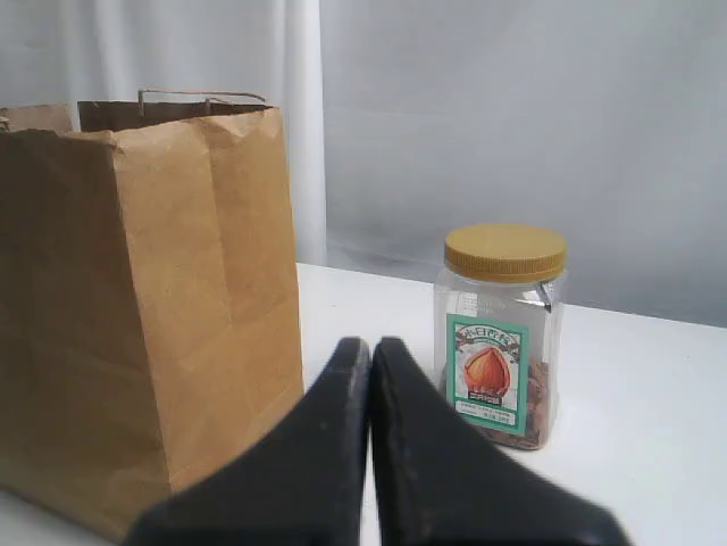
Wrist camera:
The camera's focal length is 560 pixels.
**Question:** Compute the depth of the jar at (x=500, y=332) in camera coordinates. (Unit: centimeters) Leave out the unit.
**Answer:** 42.2

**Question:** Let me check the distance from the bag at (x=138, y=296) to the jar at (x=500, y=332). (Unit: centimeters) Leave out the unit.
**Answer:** 25.8

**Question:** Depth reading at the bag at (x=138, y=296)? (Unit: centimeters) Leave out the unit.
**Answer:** 29.2

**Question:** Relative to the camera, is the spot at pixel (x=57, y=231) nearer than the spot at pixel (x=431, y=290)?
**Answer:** Yes

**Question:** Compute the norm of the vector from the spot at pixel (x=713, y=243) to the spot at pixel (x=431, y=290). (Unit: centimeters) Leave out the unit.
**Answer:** 35.9

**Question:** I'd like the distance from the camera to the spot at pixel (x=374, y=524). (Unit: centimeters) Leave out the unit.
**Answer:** 38.4

